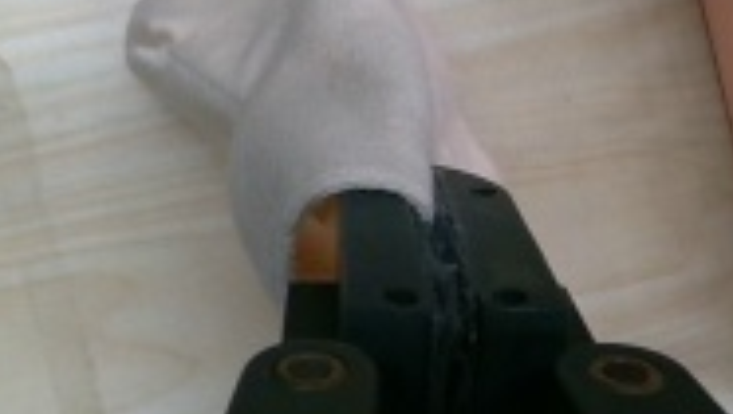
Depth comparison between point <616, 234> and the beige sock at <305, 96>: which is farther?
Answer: point <616, 234>
